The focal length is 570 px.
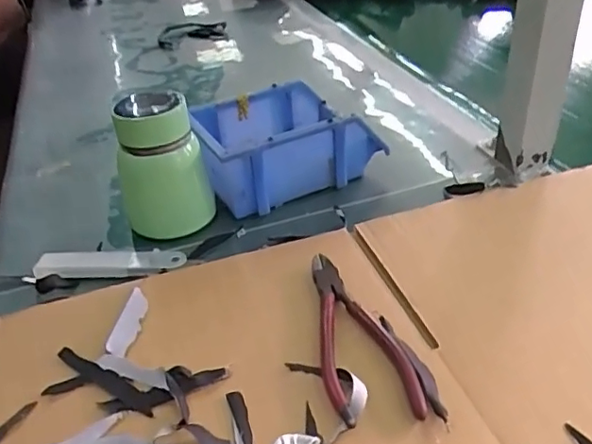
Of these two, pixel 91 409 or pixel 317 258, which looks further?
pixel 317 258

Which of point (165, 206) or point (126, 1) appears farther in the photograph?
point (126, 1)

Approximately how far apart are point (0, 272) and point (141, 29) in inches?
28.45

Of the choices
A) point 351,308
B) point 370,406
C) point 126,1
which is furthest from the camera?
point 126,1

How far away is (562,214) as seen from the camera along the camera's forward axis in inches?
19.34

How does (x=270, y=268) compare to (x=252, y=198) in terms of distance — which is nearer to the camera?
(x=270, y=268)

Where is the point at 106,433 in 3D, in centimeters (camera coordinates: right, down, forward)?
(-11.5, 12.8, 34.9)

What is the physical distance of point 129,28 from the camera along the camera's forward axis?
1126 mm

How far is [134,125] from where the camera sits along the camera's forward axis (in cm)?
47.7

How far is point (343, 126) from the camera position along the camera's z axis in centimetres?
54.7

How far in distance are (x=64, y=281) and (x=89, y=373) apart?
0.408 feet

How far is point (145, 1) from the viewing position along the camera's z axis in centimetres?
121.9

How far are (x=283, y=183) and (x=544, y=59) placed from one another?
0.26 m

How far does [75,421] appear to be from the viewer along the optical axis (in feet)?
1.20

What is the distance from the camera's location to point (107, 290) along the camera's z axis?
0.46 metres

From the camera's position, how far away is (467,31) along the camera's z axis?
127.3cm

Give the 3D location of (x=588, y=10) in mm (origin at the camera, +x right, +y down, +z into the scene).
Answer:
(1225, -883, 2384)

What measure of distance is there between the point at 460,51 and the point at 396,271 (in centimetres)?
101.2

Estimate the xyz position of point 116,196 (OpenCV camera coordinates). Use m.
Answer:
(-0.189, -0.026, 0.608)

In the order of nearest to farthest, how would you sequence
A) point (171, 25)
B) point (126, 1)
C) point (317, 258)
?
point (317, 258), point (171, 25), point (126, 1)

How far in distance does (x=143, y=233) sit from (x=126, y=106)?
0.13 m

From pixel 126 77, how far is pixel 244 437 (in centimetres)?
75.8

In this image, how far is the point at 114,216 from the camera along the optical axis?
1.900ft
